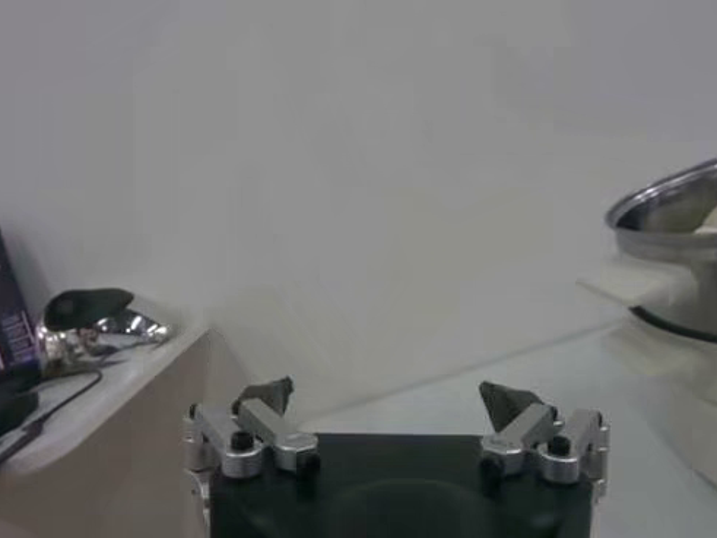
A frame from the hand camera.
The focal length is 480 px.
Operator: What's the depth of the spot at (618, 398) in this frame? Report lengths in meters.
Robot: 0.540m
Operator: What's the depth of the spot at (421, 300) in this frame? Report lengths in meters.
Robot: 0.716m
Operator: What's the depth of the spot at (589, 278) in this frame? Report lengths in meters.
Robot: 0.361m
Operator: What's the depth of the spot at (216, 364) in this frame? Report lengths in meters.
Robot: 0.769m
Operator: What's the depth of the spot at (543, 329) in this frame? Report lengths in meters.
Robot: 0.709m
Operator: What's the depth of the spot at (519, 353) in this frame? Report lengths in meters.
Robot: 0.716m
